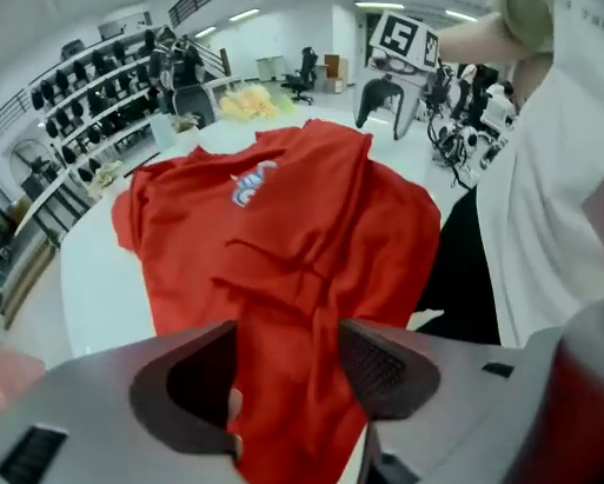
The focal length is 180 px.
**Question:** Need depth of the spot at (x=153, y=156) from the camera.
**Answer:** Estimated at 6.4ft.

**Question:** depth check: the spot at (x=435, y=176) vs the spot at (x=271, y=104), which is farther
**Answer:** Looks like the spot at (x=435, y=176).

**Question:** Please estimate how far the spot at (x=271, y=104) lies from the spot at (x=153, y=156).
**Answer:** I'd say 8.8ft.

